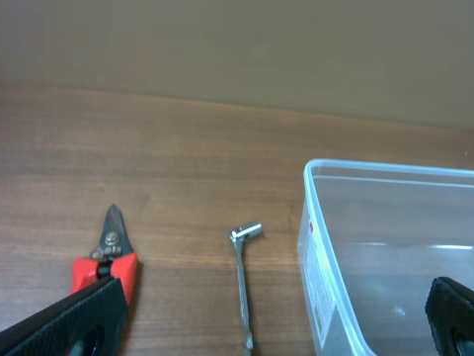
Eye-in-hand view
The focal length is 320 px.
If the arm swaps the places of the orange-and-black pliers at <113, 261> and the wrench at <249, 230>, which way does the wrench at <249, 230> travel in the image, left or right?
Left.
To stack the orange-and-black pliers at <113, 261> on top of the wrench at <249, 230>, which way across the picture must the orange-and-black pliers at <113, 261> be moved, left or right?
Right.
